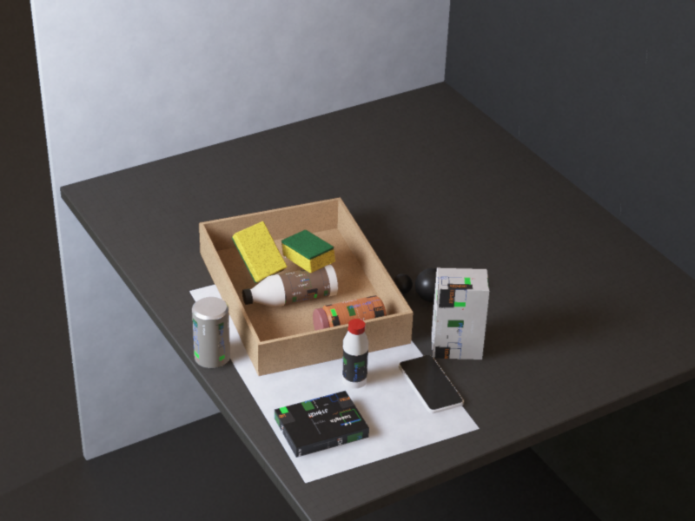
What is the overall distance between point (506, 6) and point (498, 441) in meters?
1.124

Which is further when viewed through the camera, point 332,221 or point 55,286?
point 55,286

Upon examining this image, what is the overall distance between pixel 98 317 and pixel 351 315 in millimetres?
902

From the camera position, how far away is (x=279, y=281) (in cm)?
272.3

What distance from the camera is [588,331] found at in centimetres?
272.7

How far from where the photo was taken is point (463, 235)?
297.0 centimetres

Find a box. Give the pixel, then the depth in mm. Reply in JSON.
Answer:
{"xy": [460, 313], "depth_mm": 2586}

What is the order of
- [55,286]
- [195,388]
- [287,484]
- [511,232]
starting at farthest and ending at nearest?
[55,286] > [195,388] > [511,232] > [287,484]

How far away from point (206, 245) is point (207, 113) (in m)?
0.462

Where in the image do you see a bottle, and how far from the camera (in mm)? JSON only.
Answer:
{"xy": [293, 287], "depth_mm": 2725}

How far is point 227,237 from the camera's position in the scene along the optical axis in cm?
288.8

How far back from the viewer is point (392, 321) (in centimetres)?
263.2

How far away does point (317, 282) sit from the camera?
2.739 m

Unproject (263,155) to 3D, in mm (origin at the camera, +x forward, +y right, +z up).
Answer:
(3199, -188, 235)

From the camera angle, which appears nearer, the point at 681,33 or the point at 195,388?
the point at 681,33

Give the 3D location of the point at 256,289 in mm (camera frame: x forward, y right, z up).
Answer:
(2724, -174, -56)

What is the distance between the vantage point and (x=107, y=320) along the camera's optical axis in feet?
10.989

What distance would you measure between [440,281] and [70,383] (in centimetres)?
154.4

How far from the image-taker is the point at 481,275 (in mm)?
2589
